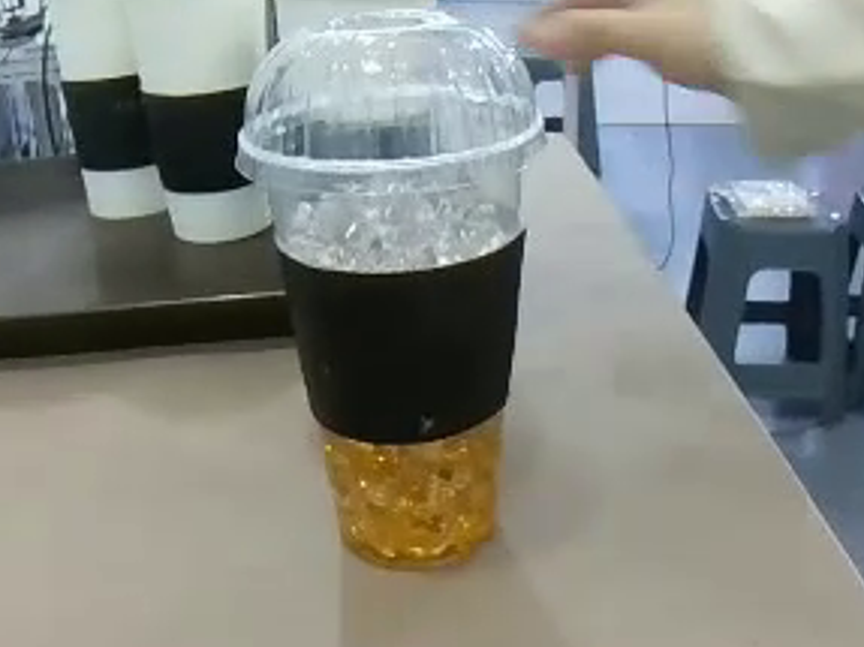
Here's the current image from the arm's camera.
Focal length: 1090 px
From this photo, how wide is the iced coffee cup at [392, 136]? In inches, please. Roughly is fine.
3 in
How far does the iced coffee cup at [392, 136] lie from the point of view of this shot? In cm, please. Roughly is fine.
29 cm
